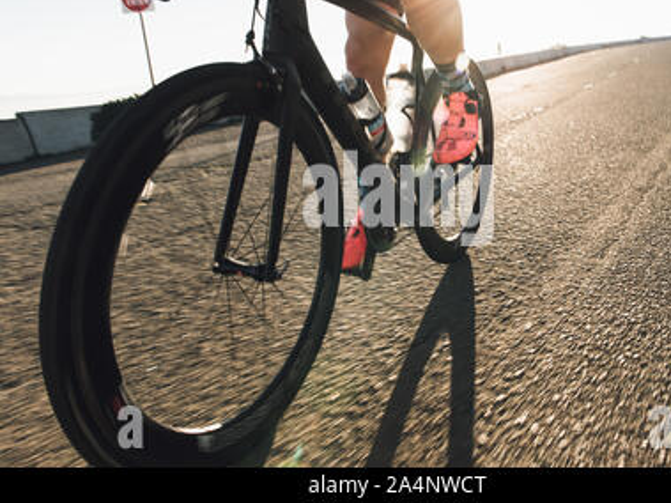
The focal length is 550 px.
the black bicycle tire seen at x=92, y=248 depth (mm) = 800
